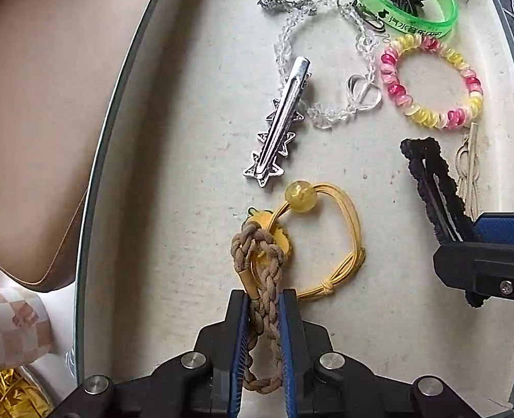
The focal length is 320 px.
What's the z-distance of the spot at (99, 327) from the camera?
Looks like 11.3 centimeters.
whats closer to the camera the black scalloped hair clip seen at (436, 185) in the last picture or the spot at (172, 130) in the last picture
The black scalloped hair clip seen at (436, 185) in the last picture.
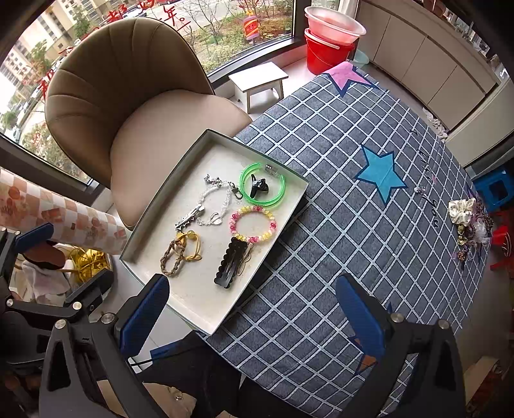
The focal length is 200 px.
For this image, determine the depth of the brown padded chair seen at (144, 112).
55.7 centimeters from the camera.
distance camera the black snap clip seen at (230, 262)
Estimated at 30.7 centimeters.
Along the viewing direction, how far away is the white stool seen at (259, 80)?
I'd say 84.9 centimeters.
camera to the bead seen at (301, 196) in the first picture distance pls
The camera is 13.2 centimeters from the bead seen at (301, 196) in the first picture.
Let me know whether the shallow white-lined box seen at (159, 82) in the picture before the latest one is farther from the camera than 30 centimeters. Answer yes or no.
No
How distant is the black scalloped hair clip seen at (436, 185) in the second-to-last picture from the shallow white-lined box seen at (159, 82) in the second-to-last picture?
roughly 13.9 centimeters
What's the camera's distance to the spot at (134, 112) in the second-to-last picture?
Approximately 12.8 centimeters.
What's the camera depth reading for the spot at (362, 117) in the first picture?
The camera is 14.8 centimeters from the spot at (362, 117) in the first picture.
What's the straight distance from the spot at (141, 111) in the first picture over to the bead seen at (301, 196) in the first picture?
Looks like 8.1 centimeters.
